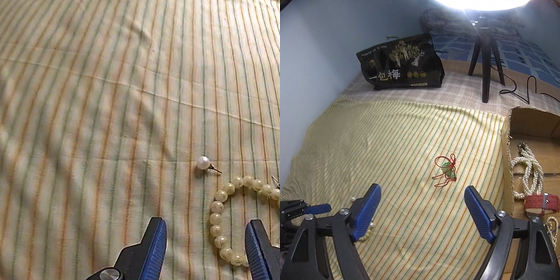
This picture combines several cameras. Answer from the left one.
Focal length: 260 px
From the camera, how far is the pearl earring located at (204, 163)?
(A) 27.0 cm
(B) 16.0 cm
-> B
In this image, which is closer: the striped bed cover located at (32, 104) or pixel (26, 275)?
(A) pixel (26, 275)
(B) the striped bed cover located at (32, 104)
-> A
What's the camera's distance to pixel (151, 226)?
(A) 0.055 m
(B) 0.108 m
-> B
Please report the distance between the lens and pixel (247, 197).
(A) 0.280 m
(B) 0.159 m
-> B
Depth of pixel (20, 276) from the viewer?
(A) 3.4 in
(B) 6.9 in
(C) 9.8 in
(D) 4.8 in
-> D
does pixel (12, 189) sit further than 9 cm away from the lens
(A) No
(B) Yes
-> B
